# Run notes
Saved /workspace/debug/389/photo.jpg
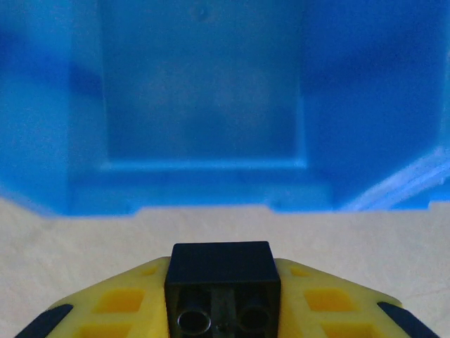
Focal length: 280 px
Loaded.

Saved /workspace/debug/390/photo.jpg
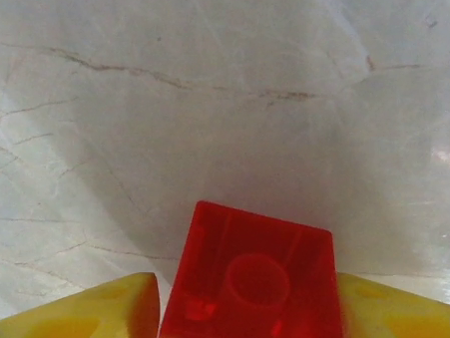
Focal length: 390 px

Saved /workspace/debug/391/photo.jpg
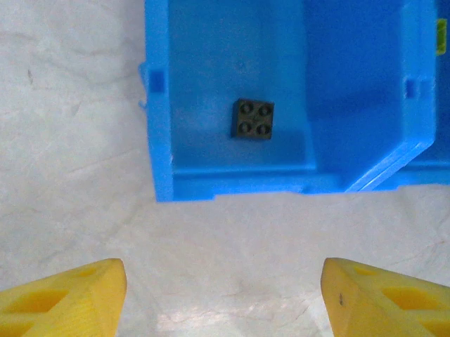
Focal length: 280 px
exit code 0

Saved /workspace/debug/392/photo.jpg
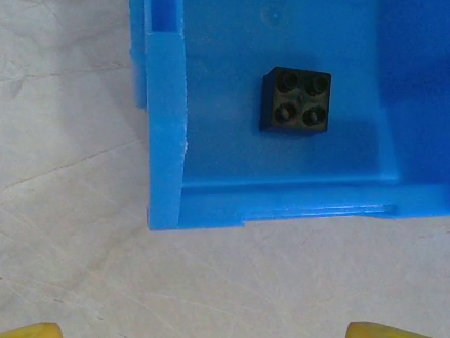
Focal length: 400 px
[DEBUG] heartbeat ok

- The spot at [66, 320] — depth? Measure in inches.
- The spot at [66, 320] sits 8.1 in from the camera.
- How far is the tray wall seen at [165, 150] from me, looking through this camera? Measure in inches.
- The distance from the camera to the tray wall seen at [165, 150] is 4.7 in.
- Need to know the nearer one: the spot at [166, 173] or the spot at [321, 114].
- Between the spot at [166, 173] and the spot at [321, 114], the one that comes first in depth is the spot at [166, 173].
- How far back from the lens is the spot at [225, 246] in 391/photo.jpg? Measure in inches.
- The spot at [225, 246] in 391/photo.jpg is at a depth of 10.0 in.
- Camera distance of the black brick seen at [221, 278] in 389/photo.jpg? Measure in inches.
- The black brick seen at [221, 278] in 389/photo.jpg sits 2.9 in from the camera.
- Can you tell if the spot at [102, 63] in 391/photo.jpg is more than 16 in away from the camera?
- no
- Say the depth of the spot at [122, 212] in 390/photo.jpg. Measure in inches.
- Looking through the camera, the spot at [122, 212] in 390/photo.jpg is about 3.8 in away.
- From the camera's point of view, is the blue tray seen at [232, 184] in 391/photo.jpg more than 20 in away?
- no
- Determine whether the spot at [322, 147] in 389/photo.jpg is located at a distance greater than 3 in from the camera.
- yes
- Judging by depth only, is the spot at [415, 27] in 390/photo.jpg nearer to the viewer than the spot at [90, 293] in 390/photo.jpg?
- yes
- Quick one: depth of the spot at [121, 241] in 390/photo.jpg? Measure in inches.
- The z-distance from the camera to the spot at [121, 241] in 390/photo.jpg is 4.0 in.
